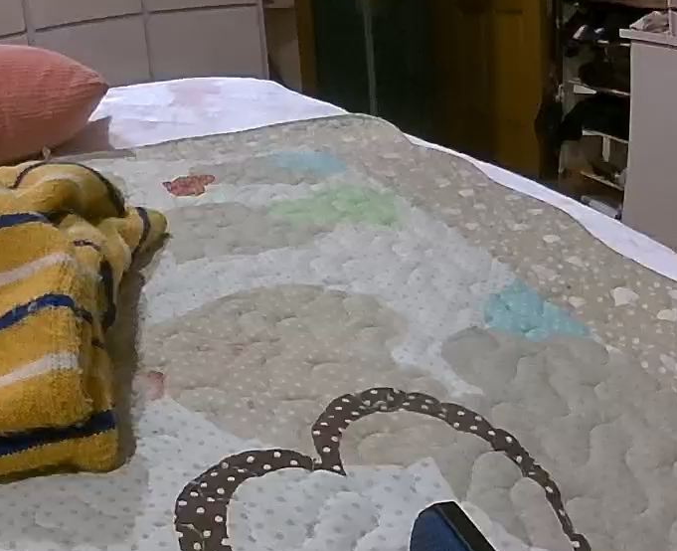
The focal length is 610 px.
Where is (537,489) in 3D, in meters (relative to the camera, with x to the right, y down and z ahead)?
(0.059, 0.057, 0.159)

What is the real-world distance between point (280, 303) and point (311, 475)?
0.367 ft

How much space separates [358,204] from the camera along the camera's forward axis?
39.7 cm

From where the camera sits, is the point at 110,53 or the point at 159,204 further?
the point at 110,53

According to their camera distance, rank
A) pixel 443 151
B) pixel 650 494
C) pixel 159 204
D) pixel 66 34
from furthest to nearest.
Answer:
1. pixel 66 34
2. pixel 443 151
3. pixel 159 204
4. pixel 650 494

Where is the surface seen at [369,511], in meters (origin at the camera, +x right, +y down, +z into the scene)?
(0.010, 0.060, 0.151)

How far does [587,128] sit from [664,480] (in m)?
2.294

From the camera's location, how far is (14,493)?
0.486 ft

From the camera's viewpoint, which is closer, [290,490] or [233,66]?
[290,490]

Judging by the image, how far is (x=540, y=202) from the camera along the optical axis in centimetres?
40.2

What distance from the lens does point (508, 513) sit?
151mm

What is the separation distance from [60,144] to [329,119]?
0.312 m

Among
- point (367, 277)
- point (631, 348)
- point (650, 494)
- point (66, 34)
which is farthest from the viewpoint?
point (66, 34)

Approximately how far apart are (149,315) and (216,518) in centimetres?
12.6

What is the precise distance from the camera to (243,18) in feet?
6.898

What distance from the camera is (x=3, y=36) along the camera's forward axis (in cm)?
180.3

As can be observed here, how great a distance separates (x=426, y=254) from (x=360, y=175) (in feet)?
0.534

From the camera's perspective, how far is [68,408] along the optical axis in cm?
14.4

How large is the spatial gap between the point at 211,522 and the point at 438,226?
9.73 inches

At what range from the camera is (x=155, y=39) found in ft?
6.613

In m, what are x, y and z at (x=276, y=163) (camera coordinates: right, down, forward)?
(-0.050, -0.094, 0.511)

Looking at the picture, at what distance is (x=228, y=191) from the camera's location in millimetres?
438

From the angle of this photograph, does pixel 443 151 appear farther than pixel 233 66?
No
